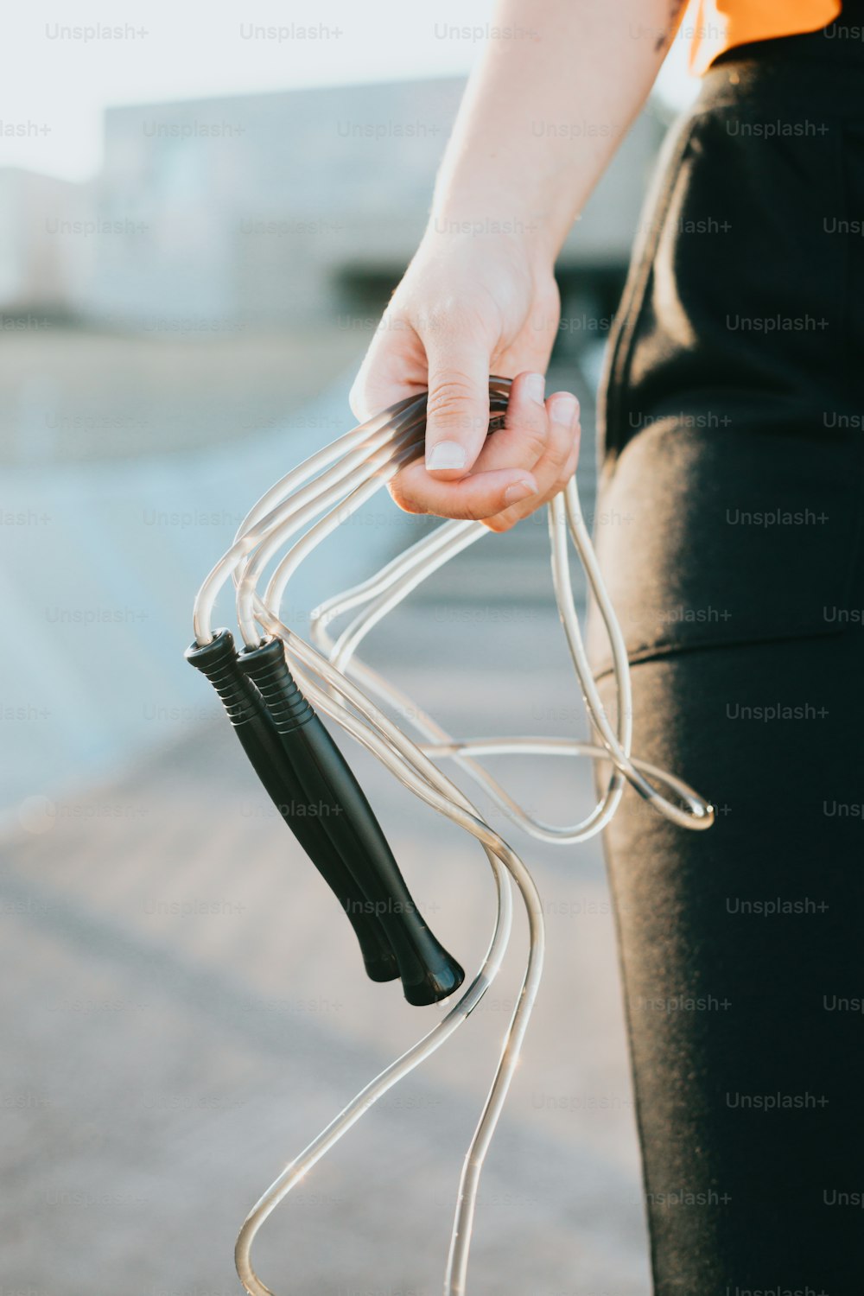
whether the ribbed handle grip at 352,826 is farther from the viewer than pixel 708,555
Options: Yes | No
No
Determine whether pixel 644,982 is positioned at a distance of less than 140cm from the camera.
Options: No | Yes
Yes
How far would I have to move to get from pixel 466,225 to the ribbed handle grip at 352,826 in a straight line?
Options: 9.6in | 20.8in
9.6in
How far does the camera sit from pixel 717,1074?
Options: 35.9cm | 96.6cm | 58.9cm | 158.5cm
58.9cm
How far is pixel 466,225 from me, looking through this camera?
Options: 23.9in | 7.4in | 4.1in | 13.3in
23.9in
